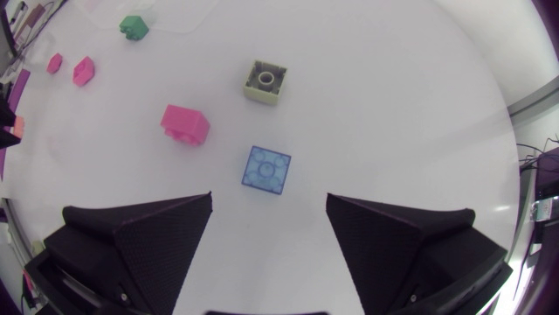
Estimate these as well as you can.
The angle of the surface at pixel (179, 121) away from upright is 88°.
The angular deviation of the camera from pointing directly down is 11°.
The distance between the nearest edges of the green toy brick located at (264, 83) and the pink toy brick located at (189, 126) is 1.5 inches.
